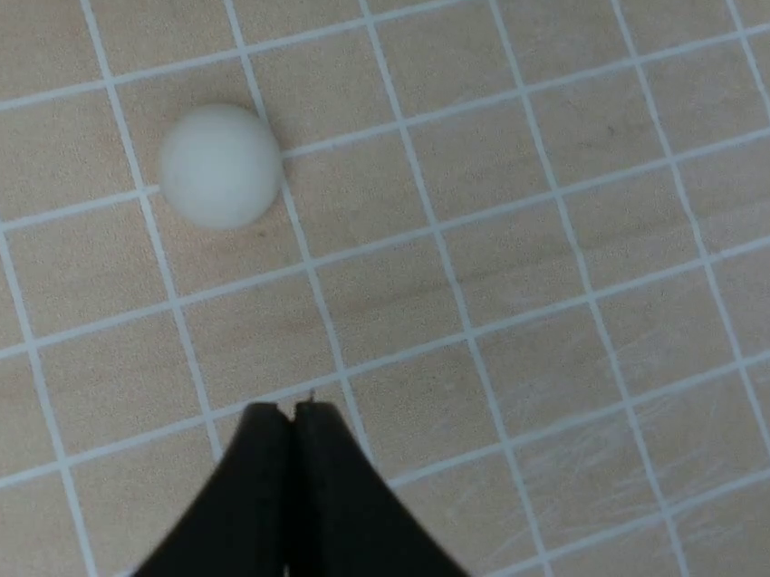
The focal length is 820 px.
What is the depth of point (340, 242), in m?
0.284
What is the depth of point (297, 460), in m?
0.097
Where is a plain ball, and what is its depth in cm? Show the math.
Location: (221, 164)
Endpoints: (221, 103), (221, 230)
Size in the image = 230 - 103 = 127 px
Physical size ≈ 4.0 cm
Distance from the camera = focal length * physical size / size in the image = 820 * 4.0 / 127 = 25.8 cm
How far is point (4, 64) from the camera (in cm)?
27.5
